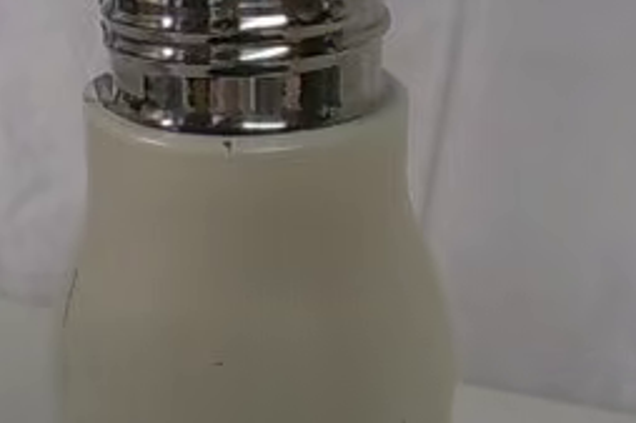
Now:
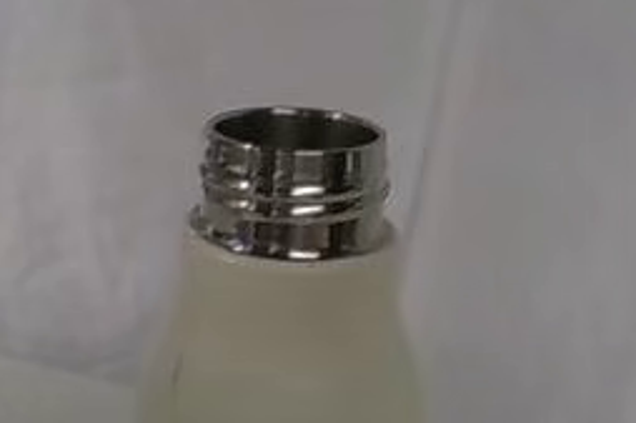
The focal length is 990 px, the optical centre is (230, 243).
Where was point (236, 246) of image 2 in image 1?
[163, 120]
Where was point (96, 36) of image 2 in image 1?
out of view
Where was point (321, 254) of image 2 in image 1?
[289, 122]
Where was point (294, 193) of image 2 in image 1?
[241, 28]
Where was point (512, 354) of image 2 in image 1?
[567, 265]
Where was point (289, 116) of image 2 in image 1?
out of view
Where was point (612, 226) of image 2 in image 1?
out of view
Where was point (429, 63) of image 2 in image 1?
out of view
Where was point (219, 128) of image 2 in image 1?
out of view
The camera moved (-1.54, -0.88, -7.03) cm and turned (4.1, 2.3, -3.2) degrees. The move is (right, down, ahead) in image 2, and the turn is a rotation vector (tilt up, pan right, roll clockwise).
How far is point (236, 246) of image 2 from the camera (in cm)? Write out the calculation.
Same point in image 1: (163, 120)
Lens distortion: small
Without the rotation = (163, 120) rotated by (-4.1, -2.3, 3.2) degrees = (128, 186)
Disparity in x = 128 − 236 = -108 px
Pixels from centre = 128 − 230 = -102 px
Depth = (focal length × move right − pixels from centre × move ahead) / disparity = (990 × (-1.54) − (-102) × (-7.03)) / (-108) = (-1524.6 − 717.06) / (-108) = -2241.66 / (-108) = 20.8 cm
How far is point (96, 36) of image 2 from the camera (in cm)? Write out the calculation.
Same point in image 1: out of view, so can't triangulate
Depth by eye ≈ 57.5 cm
